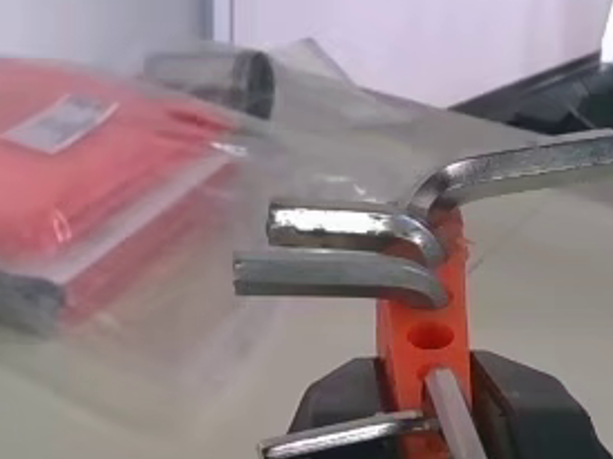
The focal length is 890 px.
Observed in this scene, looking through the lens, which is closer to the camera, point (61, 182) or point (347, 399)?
point (347, 399)

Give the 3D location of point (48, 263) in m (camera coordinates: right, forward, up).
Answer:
(-0.120, 0.416, -0.016)

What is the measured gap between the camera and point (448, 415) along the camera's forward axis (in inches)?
2.91

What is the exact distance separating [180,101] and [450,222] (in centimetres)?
46.2

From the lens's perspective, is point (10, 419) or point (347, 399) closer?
point (347, 399)

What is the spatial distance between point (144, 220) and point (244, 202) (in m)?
0.086

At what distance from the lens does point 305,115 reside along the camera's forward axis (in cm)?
71.3

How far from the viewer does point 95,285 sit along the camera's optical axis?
42.7cm

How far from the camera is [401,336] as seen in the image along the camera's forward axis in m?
0.084

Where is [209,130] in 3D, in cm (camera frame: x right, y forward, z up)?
(-5.5, 51.7, 5.5)

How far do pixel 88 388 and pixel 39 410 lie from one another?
0.023 metres

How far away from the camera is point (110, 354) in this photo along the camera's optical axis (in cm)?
41.1

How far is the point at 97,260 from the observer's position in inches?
16.76

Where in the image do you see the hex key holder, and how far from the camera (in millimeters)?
[423, 361], 82 millimeters

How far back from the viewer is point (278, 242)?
0.083 m

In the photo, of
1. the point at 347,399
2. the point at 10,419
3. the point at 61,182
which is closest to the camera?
the point at 347,399

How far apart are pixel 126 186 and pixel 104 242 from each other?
0.036 meters

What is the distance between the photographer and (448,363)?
0.269 feet
